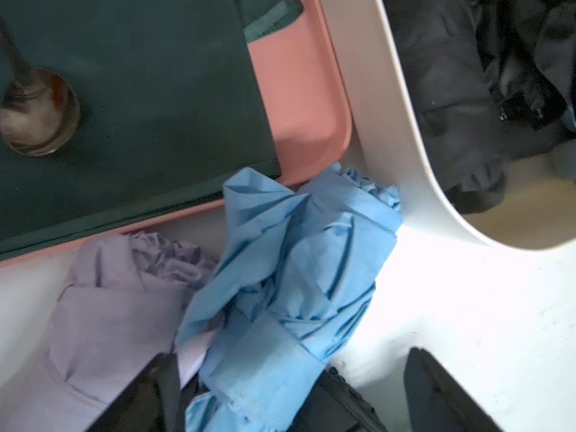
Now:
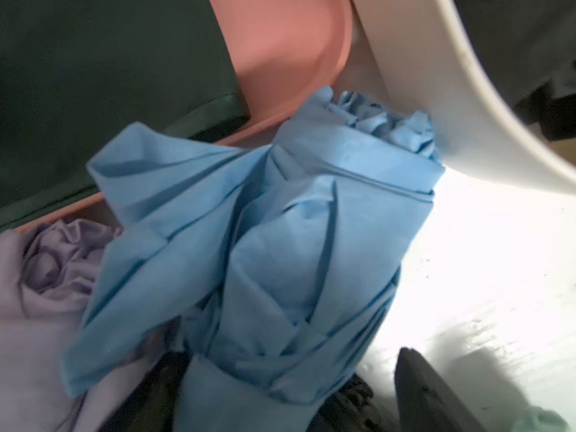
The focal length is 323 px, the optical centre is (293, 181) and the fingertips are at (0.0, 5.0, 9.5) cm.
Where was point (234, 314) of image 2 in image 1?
[286, 289]
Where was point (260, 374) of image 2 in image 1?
[297, 331]
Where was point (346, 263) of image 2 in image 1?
[354, 265]
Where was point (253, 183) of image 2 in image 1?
[296, 215]
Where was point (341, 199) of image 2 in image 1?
[355, 227]
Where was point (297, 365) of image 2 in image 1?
[318, 329]
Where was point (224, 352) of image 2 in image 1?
[277, 314]
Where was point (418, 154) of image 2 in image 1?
[392, 209]
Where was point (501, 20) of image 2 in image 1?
[439, 149]
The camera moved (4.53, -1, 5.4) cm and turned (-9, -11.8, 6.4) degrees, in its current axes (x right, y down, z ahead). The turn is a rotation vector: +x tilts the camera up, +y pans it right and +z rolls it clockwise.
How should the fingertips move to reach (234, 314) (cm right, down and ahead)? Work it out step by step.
Same point in image 1: (286, 289)
Lens distortion: small
Corrected for the turn = (286, 289) rotated by (9, 11.8, -6.4) degrees = (361, 233)
Disparity in x = 361 - 234 = 127 px
Pixels from centre = 361 - 293 = 68 px
Depth = (focal length · move right - pixels from centre · move ahead) / disparity = (323 · 4.53 - 68 · 5.4) / 127 = (1463.19 - 367.2) / 127 = 1095.99 / 127 = 8.6 cm
Right of the camera ≈ -1.6 cm
Down from the camera ≈ 3.3 cm
Offset = (right, down, depth) - fingertips = (-1.6, 3.3, 8.6) - (0.0, 5.0, 9.5) = (-1.6, -1.7, -0.9) cm
Between the fingers? no
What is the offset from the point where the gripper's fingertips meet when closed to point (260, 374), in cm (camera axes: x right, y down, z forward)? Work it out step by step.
Same point in image 1: (297, 331)
Lens distortion: small
Corrected for the turn = (297, 331) rotated by (9, 11.8, -6.4) degrees = (376, 271)
Disparity in x = 376 - 260 = 116 px
Pixels from centre = 376 - 293 = 83 px
Depth = (focal length · move right - pixels from centre · move ahead) / disparity = (323 · 4.53 - 83 · 5.4) / 116 = (1463.19 - 448.2) / 116 = 1014.99 / 116 = 8.7 cm
Right of the camera ≈ -0.9 cm
Down from the camera ≈ 4.9 cm
Offset = (right, down, depth) - fingertips = (-0.9, 4.9, 8.7) - (0.0, 5.0, 9.5) = (-0.9, -0.1, -0.8) cm
Between the fingers? yes
